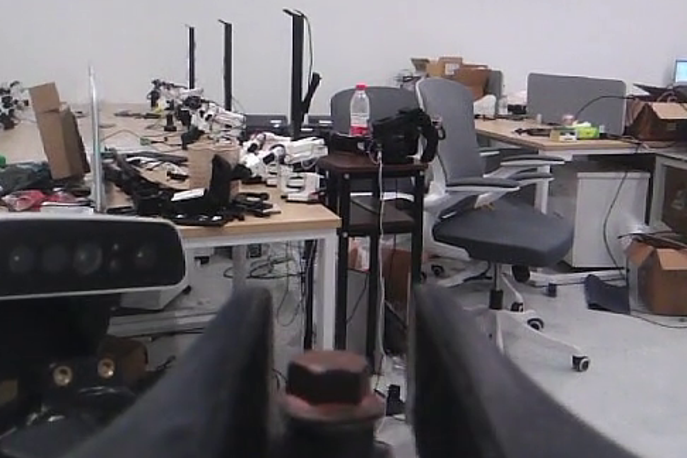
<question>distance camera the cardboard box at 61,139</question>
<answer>~192.9 cm.</answer>
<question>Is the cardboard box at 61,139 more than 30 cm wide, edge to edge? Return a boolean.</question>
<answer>False</answer>
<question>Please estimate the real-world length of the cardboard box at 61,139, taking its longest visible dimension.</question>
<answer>~26.5 cm.</answer>
